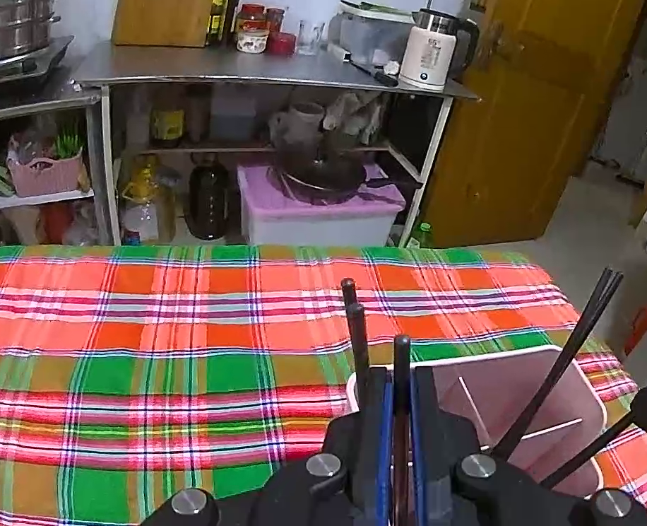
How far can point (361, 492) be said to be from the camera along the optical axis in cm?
7.5

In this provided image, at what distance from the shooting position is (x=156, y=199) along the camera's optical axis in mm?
1427

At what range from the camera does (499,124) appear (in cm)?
150.0

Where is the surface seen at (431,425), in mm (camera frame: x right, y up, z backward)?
(24, -38, -94)

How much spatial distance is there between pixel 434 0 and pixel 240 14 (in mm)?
768

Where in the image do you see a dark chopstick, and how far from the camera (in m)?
[402,374], 0.118 m

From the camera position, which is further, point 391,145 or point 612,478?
point 391,145

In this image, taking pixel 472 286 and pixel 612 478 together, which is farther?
pixel 472 286

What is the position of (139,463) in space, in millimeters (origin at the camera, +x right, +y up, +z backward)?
(-143, -144, -278)

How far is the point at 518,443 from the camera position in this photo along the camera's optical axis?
0.633 ft

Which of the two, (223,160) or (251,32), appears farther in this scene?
(223,160)

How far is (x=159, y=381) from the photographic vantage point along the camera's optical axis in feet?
1.111

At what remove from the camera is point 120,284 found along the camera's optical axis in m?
0.434

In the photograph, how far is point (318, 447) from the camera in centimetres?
31.2

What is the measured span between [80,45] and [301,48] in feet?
2.616

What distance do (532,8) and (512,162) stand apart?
667mm

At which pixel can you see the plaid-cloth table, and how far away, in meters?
(127, 339), 0.376 meters

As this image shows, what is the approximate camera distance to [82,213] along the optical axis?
1.232m

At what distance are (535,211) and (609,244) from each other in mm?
735
